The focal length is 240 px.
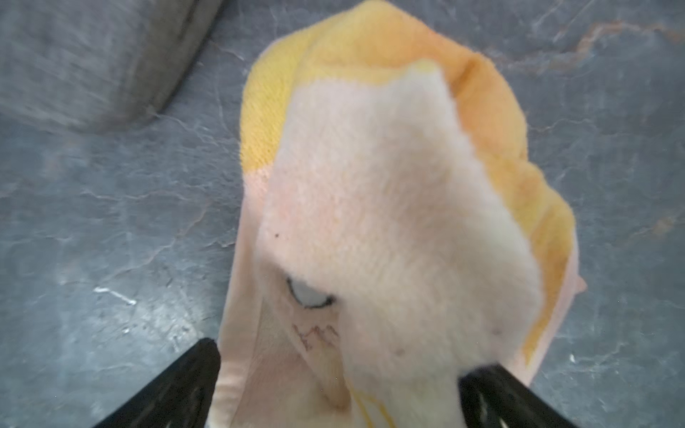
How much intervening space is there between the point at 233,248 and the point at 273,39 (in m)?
0.081

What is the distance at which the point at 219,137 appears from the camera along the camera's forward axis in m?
0.097

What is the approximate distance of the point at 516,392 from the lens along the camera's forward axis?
2.68 inches

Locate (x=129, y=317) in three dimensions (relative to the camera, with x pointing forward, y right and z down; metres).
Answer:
(0.098, -0.085, 0.040)

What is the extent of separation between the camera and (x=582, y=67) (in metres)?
0.124

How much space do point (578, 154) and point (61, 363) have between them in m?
0.257

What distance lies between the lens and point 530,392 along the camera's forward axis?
0.223ft

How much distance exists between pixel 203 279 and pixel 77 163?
6.1cm

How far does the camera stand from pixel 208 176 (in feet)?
0.322

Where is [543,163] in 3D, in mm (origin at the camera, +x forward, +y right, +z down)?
(125, 109, -24)

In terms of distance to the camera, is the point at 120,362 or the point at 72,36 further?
the point at 120,362

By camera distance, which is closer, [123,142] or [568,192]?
[123,142]

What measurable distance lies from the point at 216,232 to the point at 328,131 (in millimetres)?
68

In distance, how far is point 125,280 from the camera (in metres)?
0.097

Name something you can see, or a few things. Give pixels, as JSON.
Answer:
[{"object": "cloth", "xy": [371, 185]}]

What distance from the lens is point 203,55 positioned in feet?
0.303

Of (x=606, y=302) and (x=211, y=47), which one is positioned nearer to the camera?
(x=211, y=47)

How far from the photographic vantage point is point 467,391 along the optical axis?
0.079m
